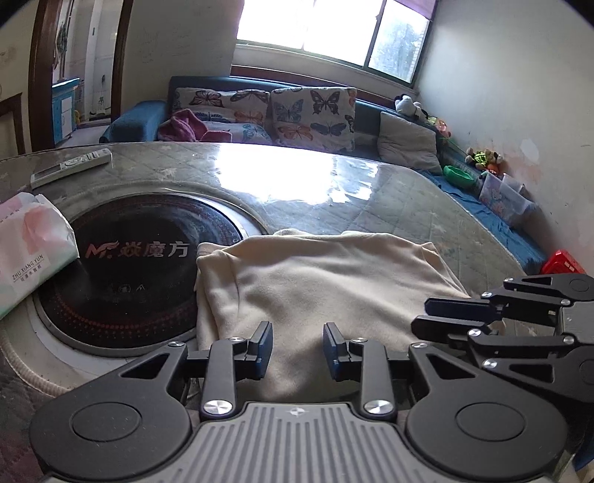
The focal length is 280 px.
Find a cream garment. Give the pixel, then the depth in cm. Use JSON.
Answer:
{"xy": [319, 282], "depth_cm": 20.2}

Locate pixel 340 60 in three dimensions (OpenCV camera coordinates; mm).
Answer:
(409, -1973, 2152)

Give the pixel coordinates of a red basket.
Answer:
[560,263]

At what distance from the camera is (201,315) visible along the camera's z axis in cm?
18.5

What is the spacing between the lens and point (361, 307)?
190mm

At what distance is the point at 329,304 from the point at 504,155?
7.967ft

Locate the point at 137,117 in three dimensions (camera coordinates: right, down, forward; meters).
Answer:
(-0.747, -0.669, 0.990)

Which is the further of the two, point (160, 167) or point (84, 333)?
point (160, 167)

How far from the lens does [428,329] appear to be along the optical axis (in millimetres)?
172

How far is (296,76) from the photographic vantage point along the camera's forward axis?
183.2cm

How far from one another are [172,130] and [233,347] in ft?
4.766

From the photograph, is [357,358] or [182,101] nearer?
[357,358]

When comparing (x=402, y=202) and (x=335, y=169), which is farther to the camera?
(x=335, y=169)

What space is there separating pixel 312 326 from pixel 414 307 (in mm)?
90

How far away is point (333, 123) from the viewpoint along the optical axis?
1.722 m

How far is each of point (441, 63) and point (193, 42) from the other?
94.84 inches

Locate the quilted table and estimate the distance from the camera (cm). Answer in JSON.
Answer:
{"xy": [371, 193], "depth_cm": 41.2}

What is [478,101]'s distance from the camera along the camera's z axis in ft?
5.891

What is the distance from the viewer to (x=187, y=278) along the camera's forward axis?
8.69 inches

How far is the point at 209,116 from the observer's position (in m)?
1.430

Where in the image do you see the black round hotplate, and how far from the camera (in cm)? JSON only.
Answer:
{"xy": [142, 267], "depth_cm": 21.8}
